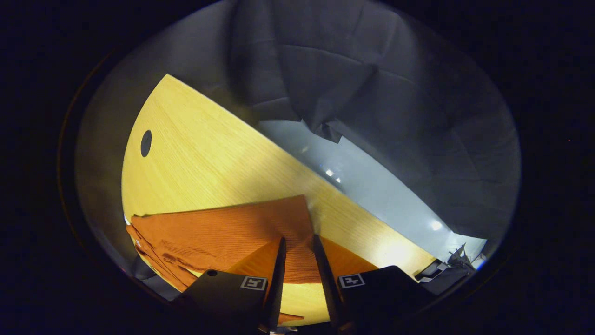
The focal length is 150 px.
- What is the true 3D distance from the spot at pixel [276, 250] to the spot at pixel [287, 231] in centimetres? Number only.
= 2.7
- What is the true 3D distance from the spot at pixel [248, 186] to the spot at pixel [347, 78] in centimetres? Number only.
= 46.5
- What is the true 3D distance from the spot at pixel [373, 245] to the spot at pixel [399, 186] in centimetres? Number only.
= 88.6
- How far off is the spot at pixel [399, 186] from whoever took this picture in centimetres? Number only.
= 80.7
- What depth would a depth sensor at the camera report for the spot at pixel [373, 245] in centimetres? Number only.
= 13.0
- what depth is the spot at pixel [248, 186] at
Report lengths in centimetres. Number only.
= 14.2
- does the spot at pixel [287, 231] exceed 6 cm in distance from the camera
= yes
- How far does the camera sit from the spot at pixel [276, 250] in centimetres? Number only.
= 11.1
